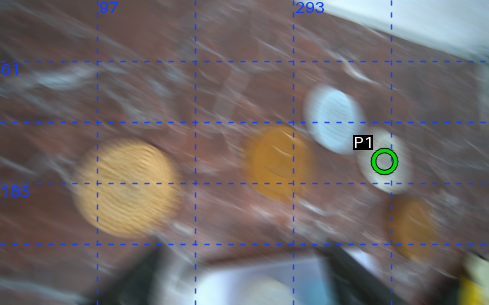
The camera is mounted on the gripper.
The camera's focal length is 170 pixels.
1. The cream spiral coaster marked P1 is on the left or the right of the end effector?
right
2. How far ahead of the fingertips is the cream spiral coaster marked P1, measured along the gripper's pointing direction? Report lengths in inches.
approx. 8.7 inches
